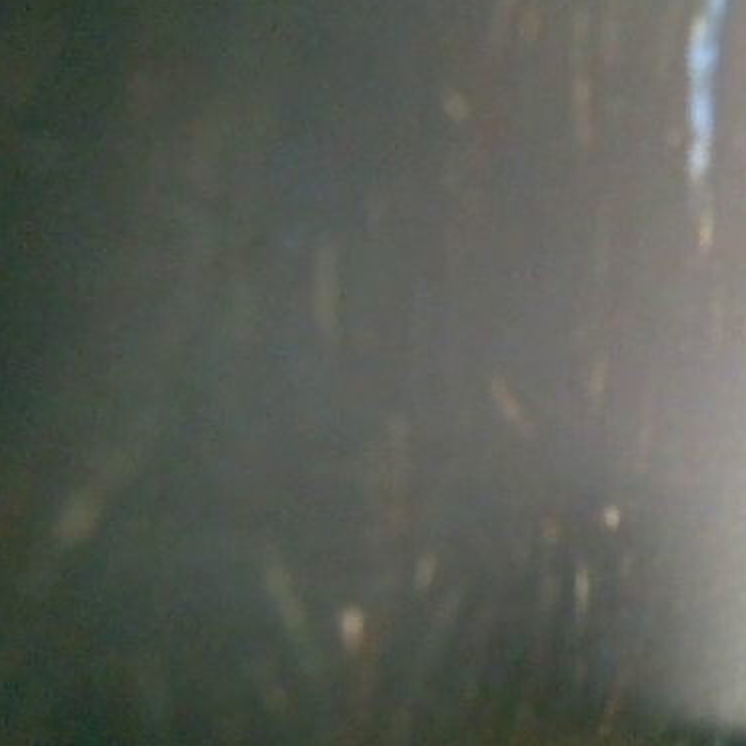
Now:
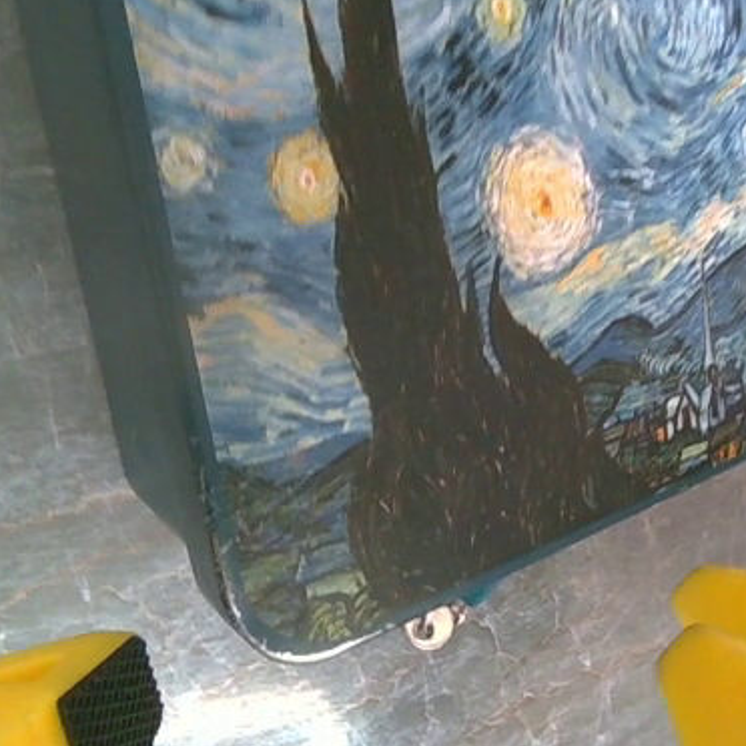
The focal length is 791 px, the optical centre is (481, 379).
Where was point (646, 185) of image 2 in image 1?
out of view
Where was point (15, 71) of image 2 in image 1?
out of view
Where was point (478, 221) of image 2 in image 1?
out of view
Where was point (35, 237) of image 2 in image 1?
out of view
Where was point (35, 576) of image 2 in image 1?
out of view
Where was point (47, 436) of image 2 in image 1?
out of view
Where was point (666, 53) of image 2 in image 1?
out of view
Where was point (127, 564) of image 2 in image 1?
out of view
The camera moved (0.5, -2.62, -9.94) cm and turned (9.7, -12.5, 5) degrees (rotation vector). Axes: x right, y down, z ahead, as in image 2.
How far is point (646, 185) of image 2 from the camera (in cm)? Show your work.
In image 1: out of view, so can't triangulate
Depth by eye: about 14.0 cm
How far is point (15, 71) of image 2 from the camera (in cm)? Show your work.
In image 1: out of view, so can't triangulate
Depth by eye: about 14.5 cm
